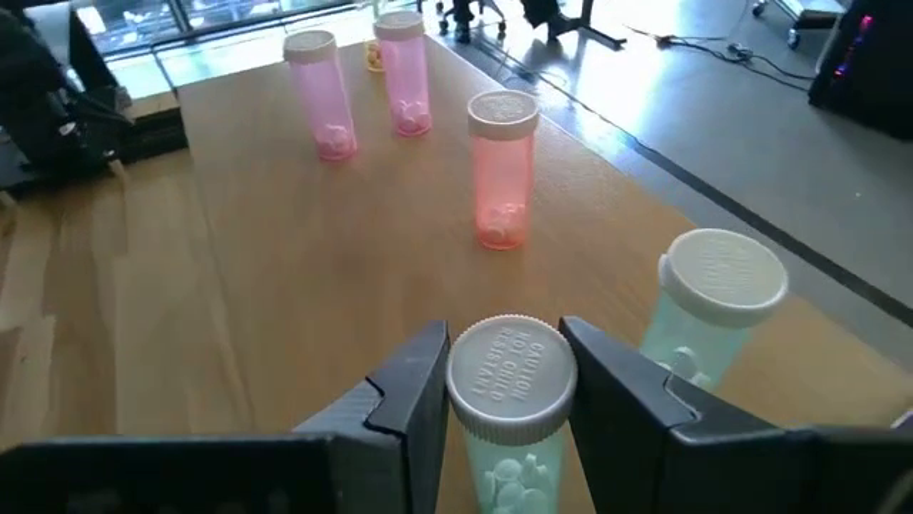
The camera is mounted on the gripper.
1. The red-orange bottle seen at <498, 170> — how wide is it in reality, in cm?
Approximately 2 centimetres.
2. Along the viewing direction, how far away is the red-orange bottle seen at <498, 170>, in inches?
Approximately 7 inches.
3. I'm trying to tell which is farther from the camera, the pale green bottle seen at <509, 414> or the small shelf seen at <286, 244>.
The small shelf.
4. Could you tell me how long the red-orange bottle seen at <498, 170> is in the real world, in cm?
Approximately 6 centimetres.
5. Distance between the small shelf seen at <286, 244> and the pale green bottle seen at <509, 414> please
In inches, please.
Approximately 6 inches.
